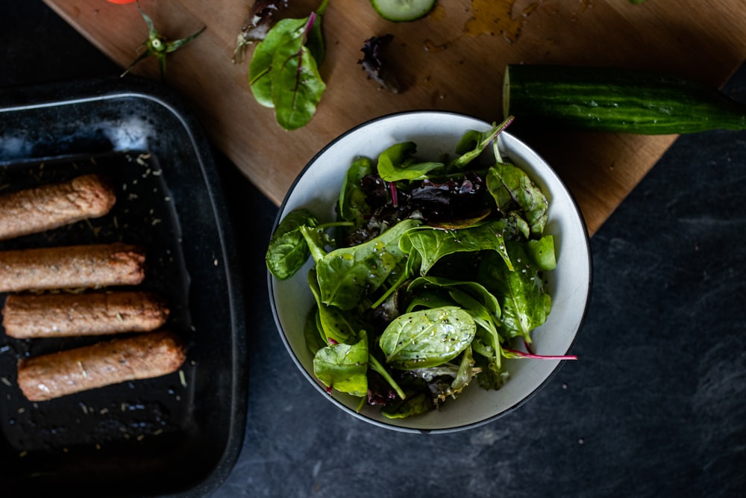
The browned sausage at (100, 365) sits 0.64 m from the camera.
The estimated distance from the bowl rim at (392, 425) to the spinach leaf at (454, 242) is 0.11 m.
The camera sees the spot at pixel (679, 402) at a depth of 0.68 m.
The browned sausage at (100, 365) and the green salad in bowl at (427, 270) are 0.27 m apart.
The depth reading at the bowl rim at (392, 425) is 0.52 m.
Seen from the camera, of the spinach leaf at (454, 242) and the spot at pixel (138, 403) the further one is the spot at pixel (138, 403).
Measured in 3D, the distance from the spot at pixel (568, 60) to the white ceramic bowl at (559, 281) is 0.14 m.
